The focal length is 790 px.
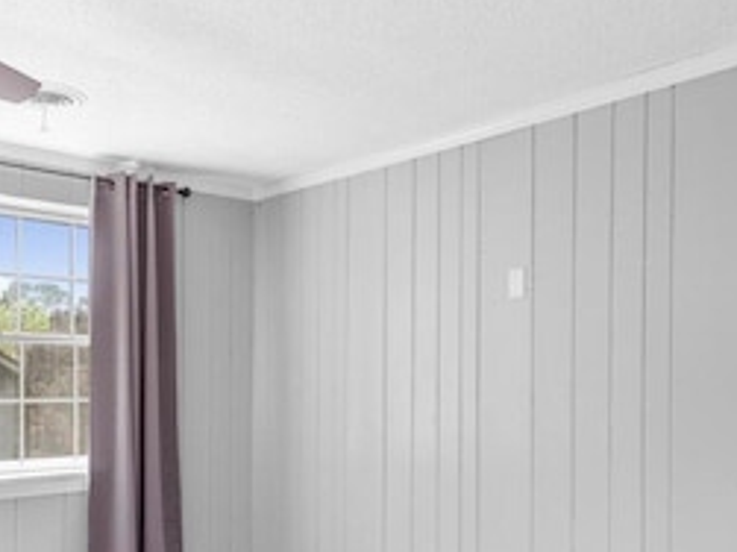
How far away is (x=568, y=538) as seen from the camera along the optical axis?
305 cm

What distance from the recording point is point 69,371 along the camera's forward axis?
12.3 feet

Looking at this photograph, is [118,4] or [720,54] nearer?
[118,4]

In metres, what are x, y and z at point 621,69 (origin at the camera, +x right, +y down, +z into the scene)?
(0.81, -0.66, 3.00)

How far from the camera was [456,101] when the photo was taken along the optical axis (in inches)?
127

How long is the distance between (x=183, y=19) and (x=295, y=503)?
2641 millimetres

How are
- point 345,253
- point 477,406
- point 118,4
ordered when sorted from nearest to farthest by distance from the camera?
point 118,4 → point 477,406 → point 345,253

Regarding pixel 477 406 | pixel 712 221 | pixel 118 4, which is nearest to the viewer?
pixel 118 4

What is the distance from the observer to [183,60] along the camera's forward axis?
2.68 m

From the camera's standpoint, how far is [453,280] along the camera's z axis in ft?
11.7

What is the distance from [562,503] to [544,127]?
145 cm

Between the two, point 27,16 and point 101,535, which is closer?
point 27,16

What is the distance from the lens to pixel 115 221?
3.77 meters

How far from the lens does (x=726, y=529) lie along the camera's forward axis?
270 centimetres

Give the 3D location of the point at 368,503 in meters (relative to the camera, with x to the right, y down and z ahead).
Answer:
(-0.01, 1.12, 3.78)

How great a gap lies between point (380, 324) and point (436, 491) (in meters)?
0.83

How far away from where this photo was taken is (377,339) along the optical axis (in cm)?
385

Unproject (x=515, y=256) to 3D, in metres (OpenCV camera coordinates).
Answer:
(0.56, -0.05, 3.37)

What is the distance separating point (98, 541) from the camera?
11.6 feet

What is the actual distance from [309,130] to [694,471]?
78.0 inches

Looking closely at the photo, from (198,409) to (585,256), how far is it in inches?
82.8

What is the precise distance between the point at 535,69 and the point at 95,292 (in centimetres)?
214
